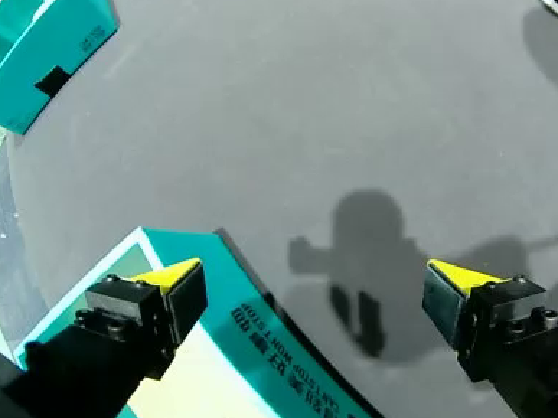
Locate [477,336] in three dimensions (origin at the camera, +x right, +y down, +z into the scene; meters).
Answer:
(0.055, 0.041, 0.071)

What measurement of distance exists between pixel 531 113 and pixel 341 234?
28.6 centimetres

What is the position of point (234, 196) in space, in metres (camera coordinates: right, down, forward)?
(-0.050, -0.013, 0.337)

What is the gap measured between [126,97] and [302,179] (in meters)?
0.289

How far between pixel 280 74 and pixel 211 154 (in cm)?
12.7

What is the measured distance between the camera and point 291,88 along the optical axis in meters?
0.336

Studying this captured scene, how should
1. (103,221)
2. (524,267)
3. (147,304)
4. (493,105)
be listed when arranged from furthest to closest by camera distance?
(103,221)
(493,105)
(524,267)
(147,304)

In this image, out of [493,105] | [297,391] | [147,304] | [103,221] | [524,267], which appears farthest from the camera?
[103,221]

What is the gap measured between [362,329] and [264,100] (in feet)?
0.914

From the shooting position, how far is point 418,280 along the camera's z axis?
0.947 feet

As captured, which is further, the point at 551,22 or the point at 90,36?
the point at 90,36

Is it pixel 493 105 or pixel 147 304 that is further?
pixel 493 105

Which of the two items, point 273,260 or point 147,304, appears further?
point 273,260

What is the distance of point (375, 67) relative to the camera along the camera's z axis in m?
0.318

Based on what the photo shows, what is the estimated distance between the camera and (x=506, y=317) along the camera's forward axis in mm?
65

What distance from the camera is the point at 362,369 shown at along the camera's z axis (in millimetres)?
292

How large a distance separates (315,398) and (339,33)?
1.316 feet

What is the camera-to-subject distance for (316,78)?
1.086 ft

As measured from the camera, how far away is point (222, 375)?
318 mm

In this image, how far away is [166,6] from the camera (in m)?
0.396

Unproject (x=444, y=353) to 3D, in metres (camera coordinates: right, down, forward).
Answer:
(0.171, 0.170, 0.275)

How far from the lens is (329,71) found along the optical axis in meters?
0.329

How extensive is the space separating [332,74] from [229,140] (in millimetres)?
143
